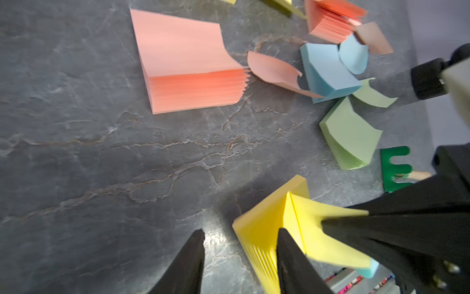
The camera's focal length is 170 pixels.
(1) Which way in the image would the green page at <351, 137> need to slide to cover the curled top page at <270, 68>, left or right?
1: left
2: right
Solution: 1
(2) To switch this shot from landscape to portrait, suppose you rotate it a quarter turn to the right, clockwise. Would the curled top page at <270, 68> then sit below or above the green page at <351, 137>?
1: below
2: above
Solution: 2
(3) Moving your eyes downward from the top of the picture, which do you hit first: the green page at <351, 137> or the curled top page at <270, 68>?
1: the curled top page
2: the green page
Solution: 1
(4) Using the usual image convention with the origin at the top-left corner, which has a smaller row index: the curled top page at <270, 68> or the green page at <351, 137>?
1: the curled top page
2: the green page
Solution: 1
